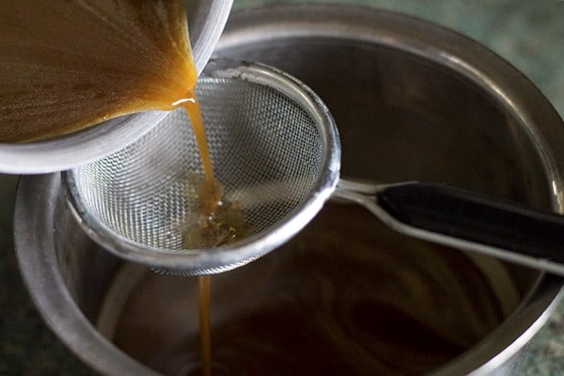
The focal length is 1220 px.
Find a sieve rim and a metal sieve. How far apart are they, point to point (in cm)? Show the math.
Sieve rim: pixel (251, 242), depth ≈ 38.8 cm
Metal sieve: pixel (245, 161), depth ≈ 47.4 cm
Offset in the image plane ≈ 2.8 cm
Depth offset = 47.4 − 38.8 = 8.6 cm
Distance = √(offset in the image plane² + depth offset²) = √(2.8² + 8.6²) = 9.0 cm
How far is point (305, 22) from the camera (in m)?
0.469
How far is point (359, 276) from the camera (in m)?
0.497
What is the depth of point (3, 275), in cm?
46.1
